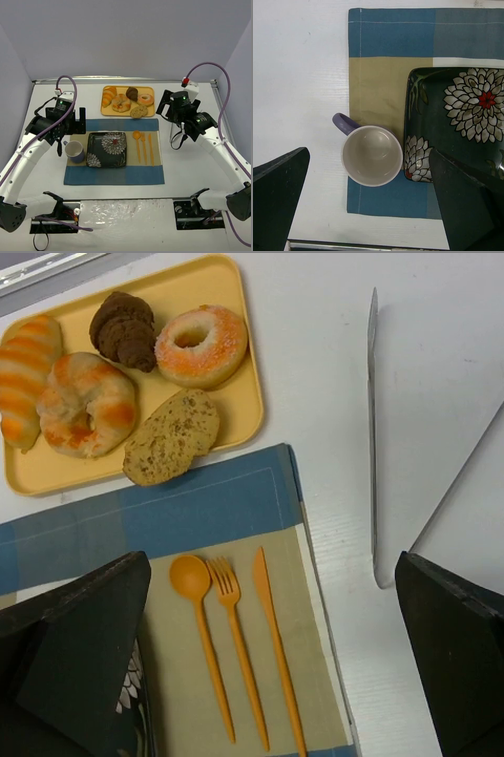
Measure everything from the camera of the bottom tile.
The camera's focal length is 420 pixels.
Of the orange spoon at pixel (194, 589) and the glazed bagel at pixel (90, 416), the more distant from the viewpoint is the glazed bagel.
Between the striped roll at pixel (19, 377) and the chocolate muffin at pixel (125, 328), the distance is one hundred thirty-three millimetres.
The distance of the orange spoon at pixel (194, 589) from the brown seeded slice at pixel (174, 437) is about one hundred forty-seven millimetres.
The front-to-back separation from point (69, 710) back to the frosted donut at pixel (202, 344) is three hundred eight millimetres.
